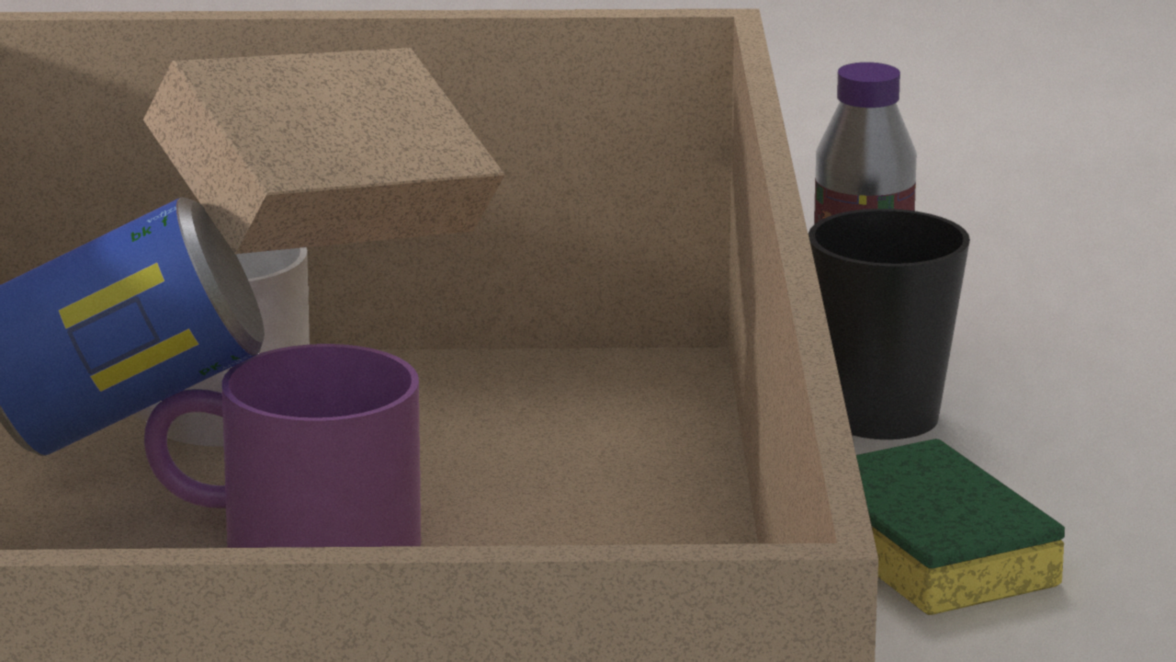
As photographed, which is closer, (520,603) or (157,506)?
(520,603)

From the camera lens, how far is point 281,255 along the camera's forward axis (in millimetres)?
1841

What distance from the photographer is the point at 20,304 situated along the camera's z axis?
1.668 m

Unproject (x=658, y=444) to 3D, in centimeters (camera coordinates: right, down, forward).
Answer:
(3.2, 5.2, 181.2)

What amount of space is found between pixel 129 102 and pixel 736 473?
340 mm

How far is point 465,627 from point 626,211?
597 mm

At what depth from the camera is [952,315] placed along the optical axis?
1.812m

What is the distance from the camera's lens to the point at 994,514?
1683mm

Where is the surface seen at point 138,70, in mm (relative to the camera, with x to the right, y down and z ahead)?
(-211, -122, 1859)

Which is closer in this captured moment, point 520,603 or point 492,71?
point 520,603

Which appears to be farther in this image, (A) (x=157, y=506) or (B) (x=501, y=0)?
(B) (x=501, y=0)

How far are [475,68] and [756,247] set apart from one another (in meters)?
0.215

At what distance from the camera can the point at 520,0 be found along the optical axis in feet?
8.014

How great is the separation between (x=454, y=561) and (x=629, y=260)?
604 mm

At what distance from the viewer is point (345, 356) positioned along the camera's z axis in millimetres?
1721

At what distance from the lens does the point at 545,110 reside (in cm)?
187.1

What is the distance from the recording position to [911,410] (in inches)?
71.64
